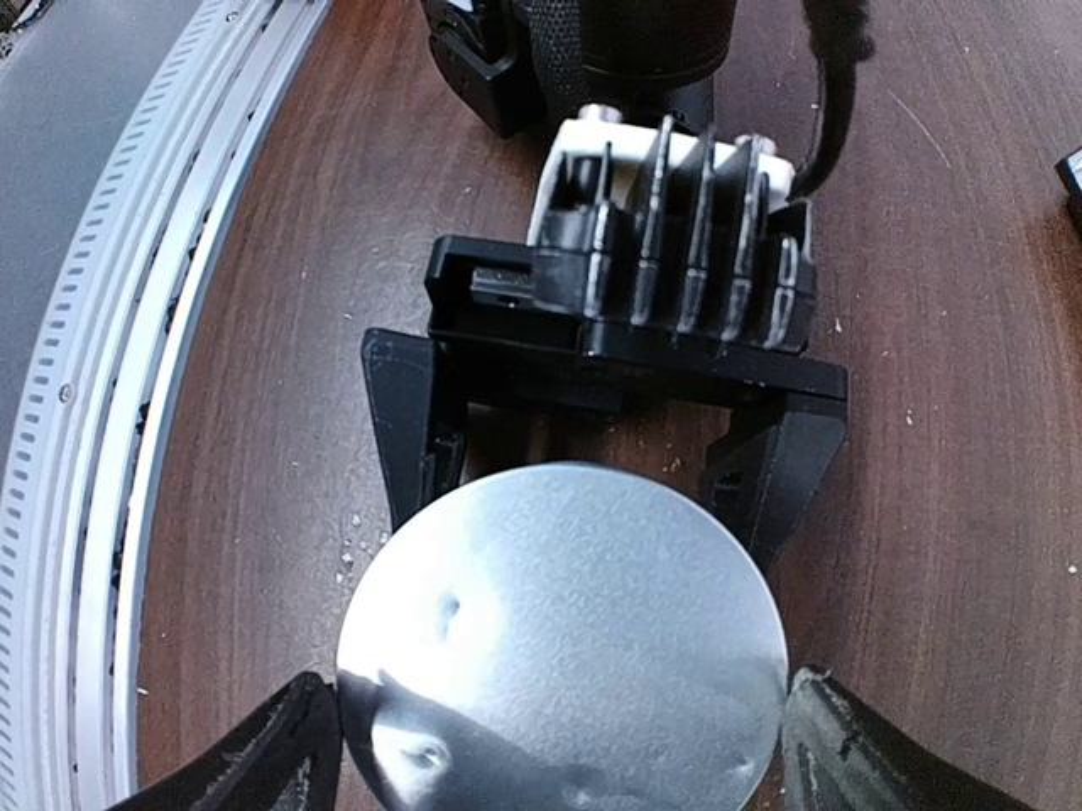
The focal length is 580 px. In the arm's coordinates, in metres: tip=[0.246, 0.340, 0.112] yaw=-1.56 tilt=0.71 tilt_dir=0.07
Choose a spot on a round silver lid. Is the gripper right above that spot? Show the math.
Round silver lid: pixel (565, 641)
Where the gripper would land: (558, 708)
Offset right in the image: about 0.001 m
Offset up in the image: about 0.013 m
Image right, in the arm's axes = (cos(yaw), sin(yaw)) = (cos(-1.56), sin(-1.56)) = (0.011, -1.000)
Image up, in the arm's axes = (-sin(yaw), cos(yaw)) = (1.000, 0.011)
Move = offset right * image right + offset up * image up = 0.001 * (0.011, -1.000) + 0.013 * (1.000, 0.011) = (0.013, -0.001) m
Goal = tip + move = (0.246, 0.340) + (0.013, -0.001) = (0.259, 0.339) m
Length of the move = sqrt(0.013^2 + (-0.001)^2) = 0.013 m
Lined up (within 0.02 m)? 0.013 < 0.02, so yes
